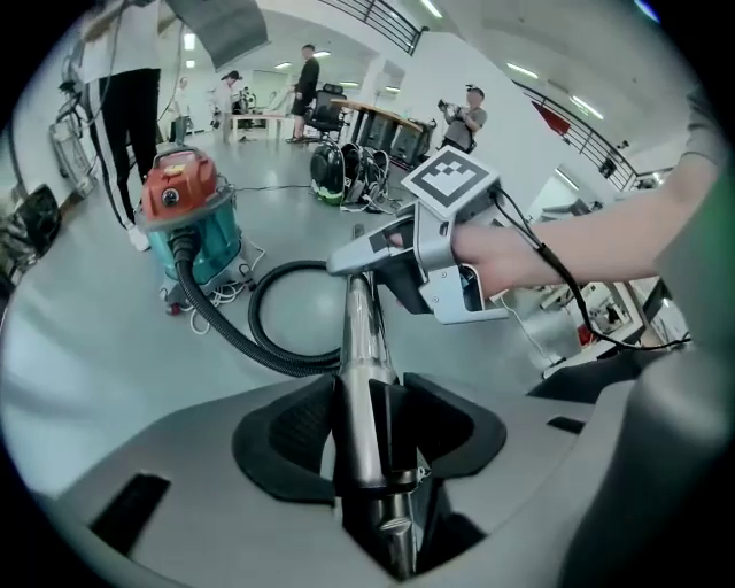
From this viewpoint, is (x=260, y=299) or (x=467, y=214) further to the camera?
(x=260, y=299)

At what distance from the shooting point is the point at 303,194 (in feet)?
3.85

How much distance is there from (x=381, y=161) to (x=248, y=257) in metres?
1.29

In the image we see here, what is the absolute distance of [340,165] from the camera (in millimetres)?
936

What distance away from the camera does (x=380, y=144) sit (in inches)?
128.38

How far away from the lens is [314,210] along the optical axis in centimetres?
106.8

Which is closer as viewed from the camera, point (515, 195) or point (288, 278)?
point (288, 278)

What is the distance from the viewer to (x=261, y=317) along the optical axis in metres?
0.55

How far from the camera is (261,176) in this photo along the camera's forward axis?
1.23 meters

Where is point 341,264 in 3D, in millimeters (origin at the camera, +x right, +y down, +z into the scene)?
(-28, -26, 183)

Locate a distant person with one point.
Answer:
(307, 71)

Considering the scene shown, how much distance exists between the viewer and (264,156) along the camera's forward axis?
5.298 feet

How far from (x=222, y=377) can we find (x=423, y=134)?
167.78 inches

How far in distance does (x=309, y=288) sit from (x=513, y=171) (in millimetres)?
4175

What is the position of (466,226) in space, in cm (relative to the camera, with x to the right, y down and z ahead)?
(9.7, -6.1, 15.2)

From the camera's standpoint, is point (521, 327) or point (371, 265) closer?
point (371, 265)

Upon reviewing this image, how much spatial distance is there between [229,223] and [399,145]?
3931 mm

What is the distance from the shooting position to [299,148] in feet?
7.23
